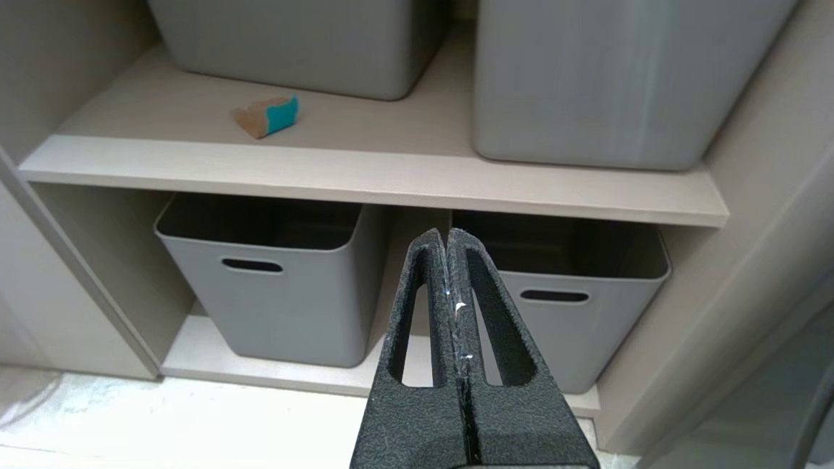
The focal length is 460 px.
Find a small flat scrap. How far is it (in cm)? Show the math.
Pixel: (268, 116)
Edge pixels: (239, 126), (299, 107)
Span in the image = √((299 - 239)² + (126 - 107)²) = 63 px
Real span ≈ 7.5 cm
Depth = focal length × real span / span in the image = 460 × 7.5 / 63 = 54.8 cm
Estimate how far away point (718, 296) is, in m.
0.460
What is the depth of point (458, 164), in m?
0.480
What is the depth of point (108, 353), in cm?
72.2
